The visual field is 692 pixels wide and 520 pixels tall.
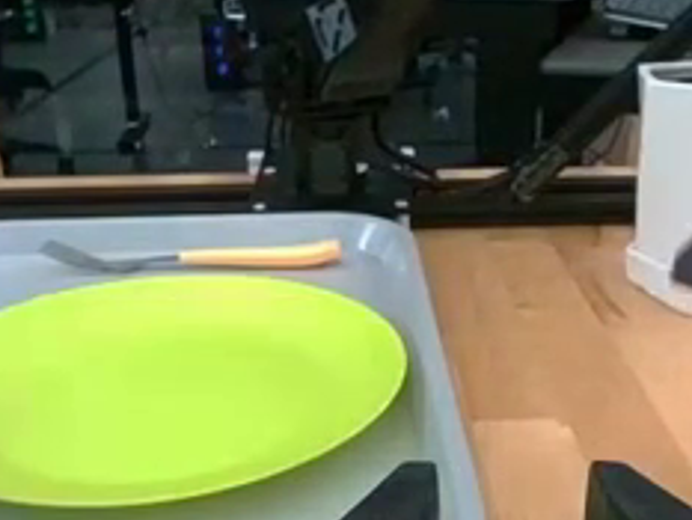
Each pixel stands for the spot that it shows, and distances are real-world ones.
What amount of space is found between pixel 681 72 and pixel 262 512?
0.386 m

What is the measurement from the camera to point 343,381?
477 mm

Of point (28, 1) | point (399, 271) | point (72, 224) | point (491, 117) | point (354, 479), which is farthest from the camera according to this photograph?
point (28, 1)

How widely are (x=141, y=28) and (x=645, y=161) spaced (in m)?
3.192

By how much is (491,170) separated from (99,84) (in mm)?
2937

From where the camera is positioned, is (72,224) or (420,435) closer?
(420,435)

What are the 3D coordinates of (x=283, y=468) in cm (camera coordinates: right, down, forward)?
(-2.5, 8.6, 39.4)

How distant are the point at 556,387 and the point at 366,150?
307 millimetres

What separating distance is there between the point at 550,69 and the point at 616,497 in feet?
3.449

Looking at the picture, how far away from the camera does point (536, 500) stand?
39.3 centimetres

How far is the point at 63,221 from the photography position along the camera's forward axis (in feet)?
2.310

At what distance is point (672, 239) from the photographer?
1.898ft

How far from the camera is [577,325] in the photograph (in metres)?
0.563

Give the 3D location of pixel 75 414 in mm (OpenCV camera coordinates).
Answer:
(-130, 76, 473)

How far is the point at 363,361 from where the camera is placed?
1.604 feet

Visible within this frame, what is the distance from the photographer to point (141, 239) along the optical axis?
69.8 cm

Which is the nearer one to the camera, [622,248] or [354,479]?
[354,479]

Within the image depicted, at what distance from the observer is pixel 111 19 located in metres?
3.499

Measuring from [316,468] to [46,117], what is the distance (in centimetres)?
329.2

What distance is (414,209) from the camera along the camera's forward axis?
29.35 inches

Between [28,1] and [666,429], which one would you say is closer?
[666,429]

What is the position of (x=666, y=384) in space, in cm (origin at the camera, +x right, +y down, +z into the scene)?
(16.7, 6.5, 48.5)

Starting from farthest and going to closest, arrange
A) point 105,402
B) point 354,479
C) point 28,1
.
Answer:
point 28,1, point 105,402, point 354,479
